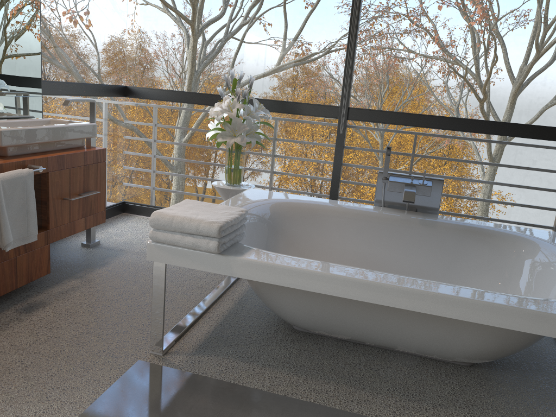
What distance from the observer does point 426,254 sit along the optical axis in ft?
9.06

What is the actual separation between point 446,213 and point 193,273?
435cm

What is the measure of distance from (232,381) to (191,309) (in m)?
0.66

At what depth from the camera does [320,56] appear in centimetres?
1572

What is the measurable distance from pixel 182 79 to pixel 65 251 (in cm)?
4148

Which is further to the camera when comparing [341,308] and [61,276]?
[61,276]

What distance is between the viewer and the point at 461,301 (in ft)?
5.52

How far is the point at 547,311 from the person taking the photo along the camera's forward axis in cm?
163

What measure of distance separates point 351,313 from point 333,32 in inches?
156

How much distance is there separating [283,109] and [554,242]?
202 cm

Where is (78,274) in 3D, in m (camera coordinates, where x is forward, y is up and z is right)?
(2.83, -0.42, -1.17)

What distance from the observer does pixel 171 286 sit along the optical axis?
9.12 ft

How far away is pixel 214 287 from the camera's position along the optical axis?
282cm

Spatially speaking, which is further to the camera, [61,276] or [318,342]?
[61,276]

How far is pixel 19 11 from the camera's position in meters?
2.79

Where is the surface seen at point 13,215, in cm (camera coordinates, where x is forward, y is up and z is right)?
(223, -6, -123)

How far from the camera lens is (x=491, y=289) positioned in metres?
2.61

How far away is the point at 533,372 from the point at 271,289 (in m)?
1.26

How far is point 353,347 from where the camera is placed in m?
2.29

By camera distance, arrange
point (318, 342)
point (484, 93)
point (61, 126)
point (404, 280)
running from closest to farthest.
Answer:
1. point (404, 280)
2. point (318, 342)
3. point (61, 126)
4. point (484, 93)

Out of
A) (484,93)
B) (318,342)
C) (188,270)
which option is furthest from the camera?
(484,93)

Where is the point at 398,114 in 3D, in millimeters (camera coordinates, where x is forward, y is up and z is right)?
(3444, 639, 860)
